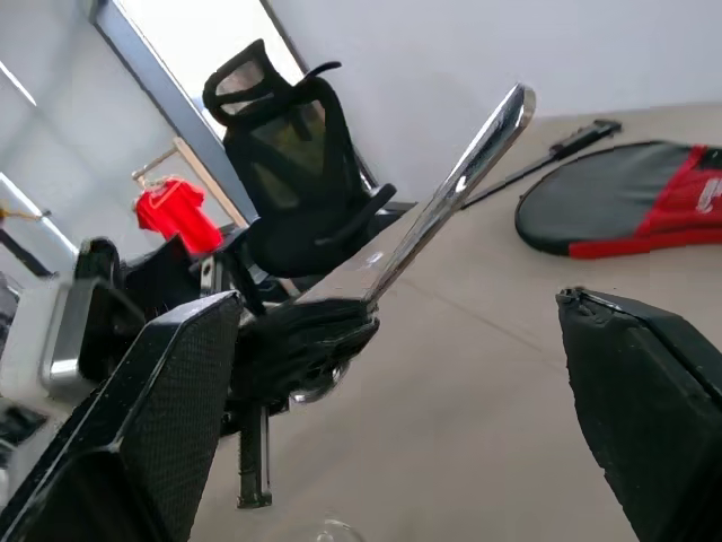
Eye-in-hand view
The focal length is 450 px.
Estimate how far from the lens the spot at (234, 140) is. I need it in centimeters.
112.5 centimeters

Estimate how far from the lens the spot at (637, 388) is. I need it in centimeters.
7.0 centimeters

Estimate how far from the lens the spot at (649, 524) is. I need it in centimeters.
6.9 centimeters

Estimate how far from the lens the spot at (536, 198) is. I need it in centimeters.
49.6 centimeters

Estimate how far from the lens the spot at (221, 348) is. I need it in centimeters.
9.0 centimeters

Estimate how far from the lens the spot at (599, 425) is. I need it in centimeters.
8.2 centimeters

